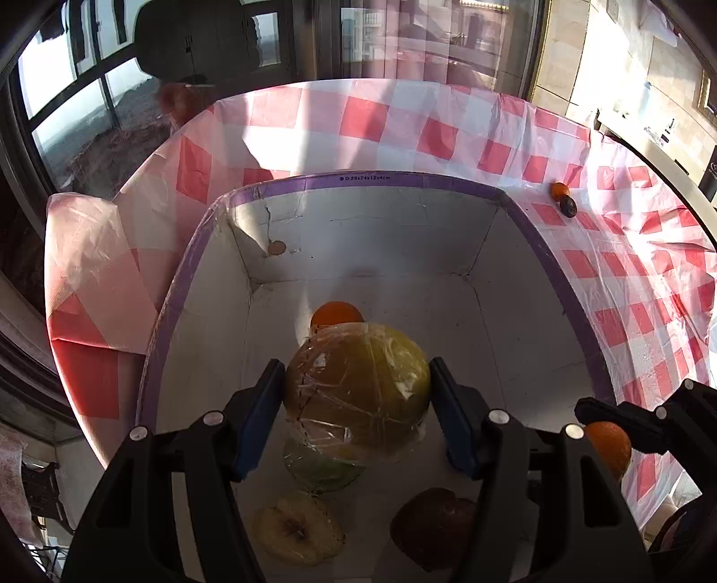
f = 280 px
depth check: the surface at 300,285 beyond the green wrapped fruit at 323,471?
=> Yes
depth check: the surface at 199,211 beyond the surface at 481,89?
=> No
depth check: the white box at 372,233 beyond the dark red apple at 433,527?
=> Yes
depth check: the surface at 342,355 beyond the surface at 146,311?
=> No
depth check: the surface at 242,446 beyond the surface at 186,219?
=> No
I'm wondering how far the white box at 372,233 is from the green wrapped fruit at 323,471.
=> About 203 mm
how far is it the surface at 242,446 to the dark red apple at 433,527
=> About 138 mm
